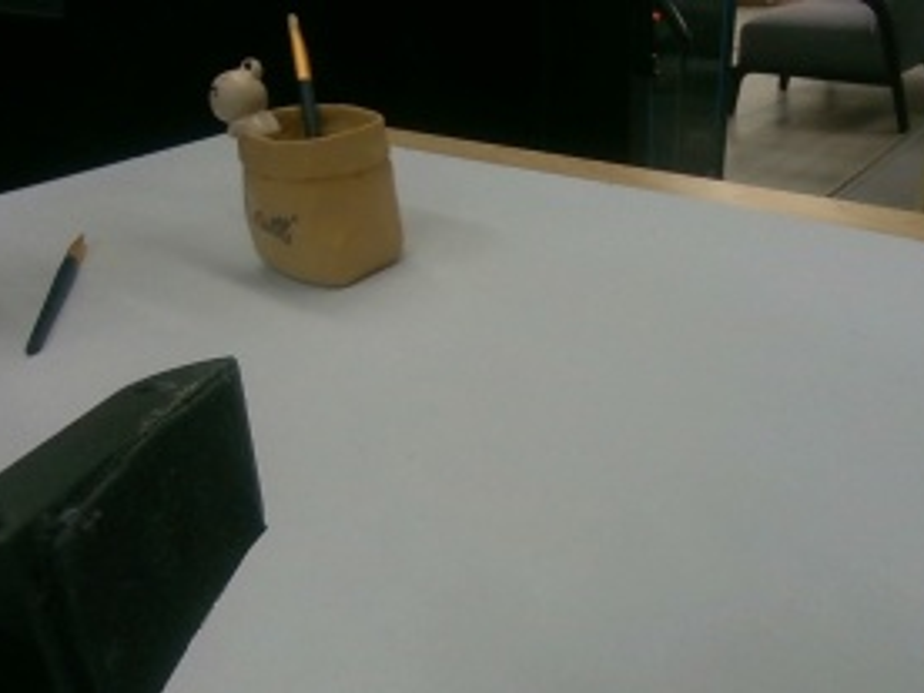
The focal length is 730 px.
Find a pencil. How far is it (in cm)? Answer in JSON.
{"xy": [65, 279], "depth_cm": 40.0}
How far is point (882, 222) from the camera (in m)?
0.476
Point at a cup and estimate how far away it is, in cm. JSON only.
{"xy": [319, 182], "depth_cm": 35.2}
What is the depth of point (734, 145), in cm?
301.1
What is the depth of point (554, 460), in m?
0.256
